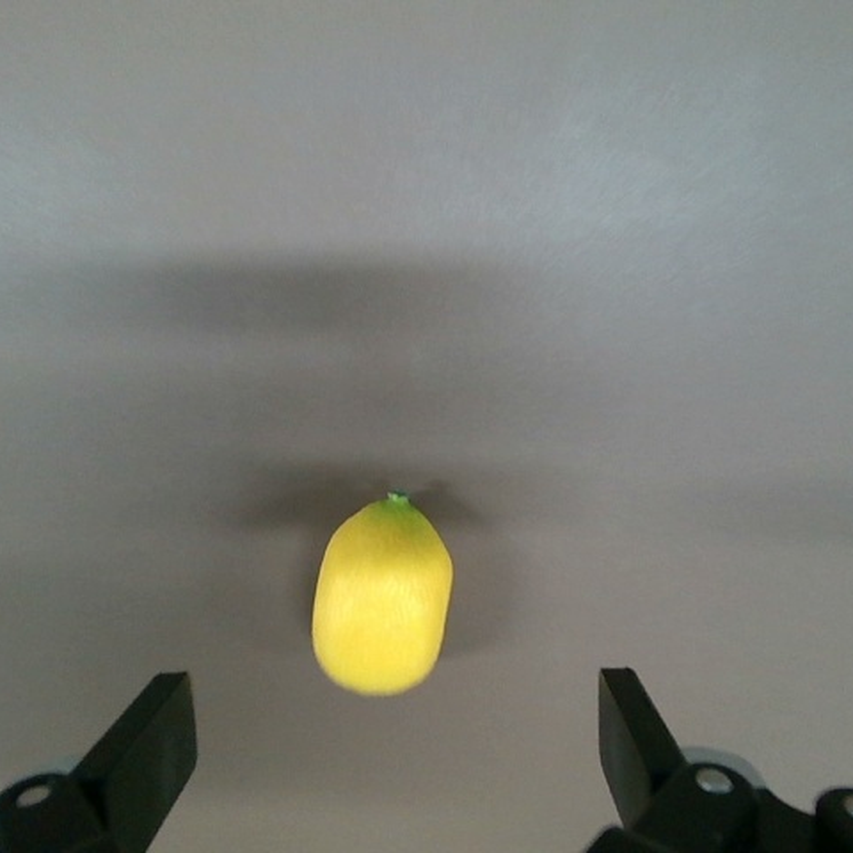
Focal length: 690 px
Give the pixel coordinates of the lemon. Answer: (384, 596)
